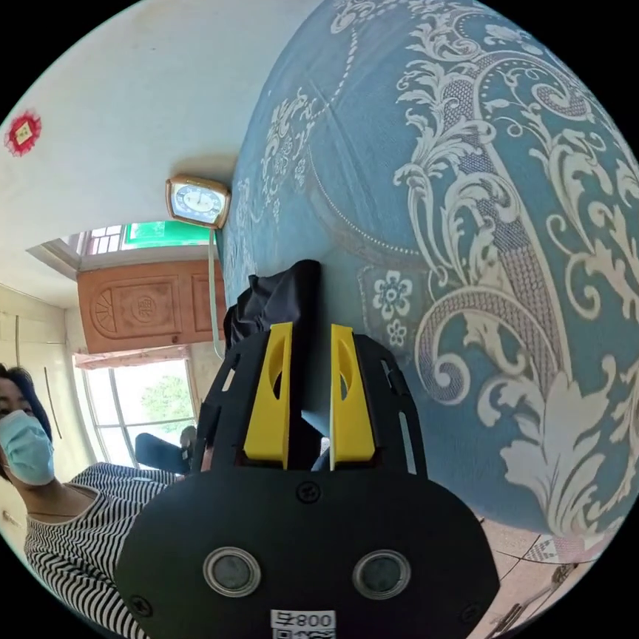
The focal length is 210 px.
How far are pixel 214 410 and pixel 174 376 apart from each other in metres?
3.060

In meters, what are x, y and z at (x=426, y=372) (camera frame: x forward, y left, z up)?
(0.118, -0.067, -0.032)

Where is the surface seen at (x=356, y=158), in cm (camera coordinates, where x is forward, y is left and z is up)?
(15.7, -3.6, 14.6)

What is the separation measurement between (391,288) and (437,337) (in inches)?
1.91

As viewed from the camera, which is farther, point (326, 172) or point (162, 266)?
point (162, 266)

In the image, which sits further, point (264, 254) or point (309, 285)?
point (264, 254)

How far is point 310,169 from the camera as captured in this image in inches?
9.02

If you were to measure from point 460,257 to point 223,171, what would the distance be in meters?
1.004

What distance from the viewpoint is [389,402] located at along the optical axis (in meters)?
0.076

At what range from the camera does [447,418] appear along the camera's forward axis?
10.2 cm

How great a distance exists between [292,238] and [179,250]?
1.932 meters

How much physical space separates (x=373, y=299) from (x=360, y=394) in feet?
0.316

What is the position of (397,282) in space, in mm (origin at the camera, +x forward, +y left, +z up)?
(139, -54, 26)

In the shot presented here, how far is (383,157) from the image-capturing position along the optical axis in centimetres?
13.2

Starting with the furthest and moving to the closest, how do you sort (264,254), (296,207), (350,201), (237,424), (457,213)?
(264,254)
(296,207)
(350,201)
(457,213)
(237,424)

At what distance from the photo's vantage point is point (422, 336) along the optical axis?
0.121 meters

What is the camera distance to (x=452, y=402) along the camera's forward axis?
0.101 meters

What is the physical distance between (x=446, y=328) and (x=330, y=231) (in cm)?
14.8

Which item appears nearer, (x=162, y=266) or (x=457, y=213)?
(x=457, y=213)

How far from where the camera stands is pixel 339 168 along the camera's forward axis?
180 millimetres

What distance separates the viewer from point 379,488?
43 millimetres

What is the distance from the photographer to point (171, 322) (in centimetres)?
169.2

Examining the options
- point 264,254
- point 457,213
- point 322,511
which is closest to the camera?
point 322,511
